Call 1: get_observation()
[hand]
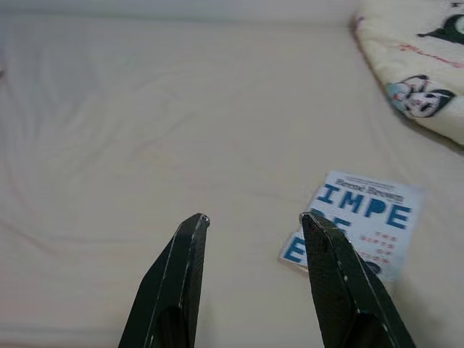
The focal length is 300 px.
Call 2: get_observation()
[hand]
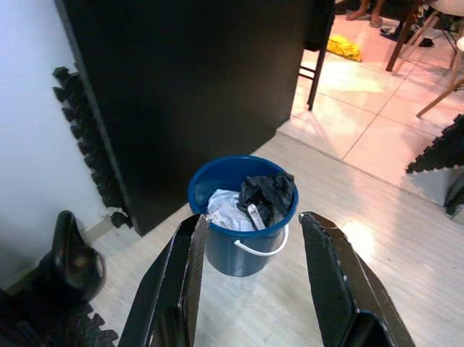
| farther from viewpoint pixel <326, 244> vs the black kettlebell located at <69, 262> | the black kettlebell located at <69, 262> |
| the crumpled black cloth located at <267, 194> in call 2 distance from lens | 85.9 centimeters |
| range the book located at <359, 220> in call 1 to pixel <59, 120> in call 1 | 58.8 centimeters |
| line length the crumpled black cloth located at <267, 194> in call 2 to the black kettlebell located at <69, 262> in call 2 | 54.9 centimeters |
